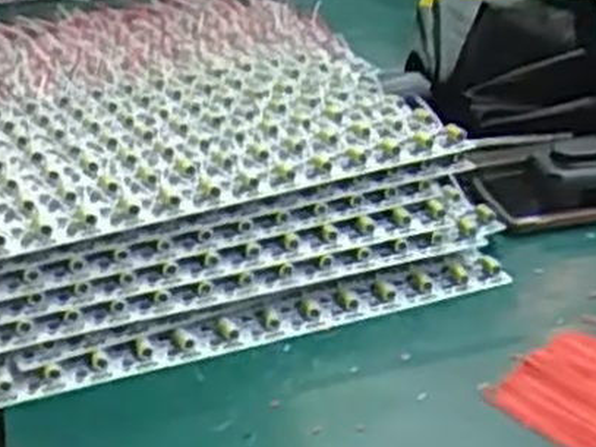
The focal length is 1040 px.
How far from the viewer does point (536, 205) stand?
24.59 inches

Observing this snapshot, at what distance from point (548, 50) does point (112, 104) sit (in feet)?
0.988

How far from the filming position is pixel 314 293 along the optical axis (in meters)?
0.552

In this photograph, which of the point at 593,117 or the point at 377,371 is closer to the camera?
the point at 377,371

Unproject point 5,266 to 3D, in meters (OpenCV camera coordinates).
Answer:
(-0.141, 0.021, 0.514)

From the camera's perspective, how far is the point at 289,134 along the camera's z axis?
2.068 ft

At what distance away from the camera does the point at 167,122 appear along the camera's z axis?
66.4cm

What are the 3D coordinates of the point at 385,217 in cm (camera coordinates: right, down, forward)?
(4.9, -0.3, 57.9)

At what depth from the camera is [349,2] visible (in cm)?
121.5

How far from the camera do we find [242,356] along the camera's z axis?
1.719 feet

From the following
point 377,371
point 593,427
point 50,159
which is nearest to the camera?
point 593,427

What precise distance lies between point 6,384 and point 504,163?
1.141 ft

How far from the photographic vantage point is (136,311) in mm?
531

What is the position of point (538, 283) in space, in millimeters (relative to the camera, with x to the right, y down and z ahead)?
(134, 33, 573)

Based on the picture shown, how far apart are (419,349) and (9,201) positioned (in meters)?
0.233

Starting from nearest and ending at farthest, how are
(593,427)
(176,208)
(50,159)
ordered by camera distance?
(593,427) → (176,208) → (50,159)

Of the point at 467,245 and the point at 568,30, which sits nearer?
the point at 467,245

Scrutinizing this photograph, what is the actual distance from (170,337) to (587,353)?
0.207 meters

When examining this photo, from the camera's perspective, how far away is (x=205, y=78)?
73.5cm

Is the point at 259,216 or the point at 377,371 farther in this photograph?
the point at 259,216

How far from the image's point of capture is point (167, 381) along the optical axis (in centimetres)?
50.9

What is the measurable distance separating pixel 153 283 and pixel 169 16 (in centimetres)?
53.1

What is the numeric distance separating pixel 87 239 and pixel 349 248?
138 millimetres
